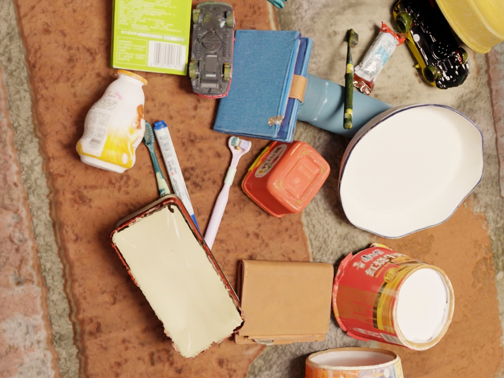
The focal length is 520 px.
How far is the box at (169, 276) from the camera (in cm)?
58.0
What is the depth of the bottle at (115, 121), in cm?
56.8
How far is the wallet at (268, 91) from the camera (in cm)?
63.0
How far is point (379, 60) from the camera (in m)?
0.717
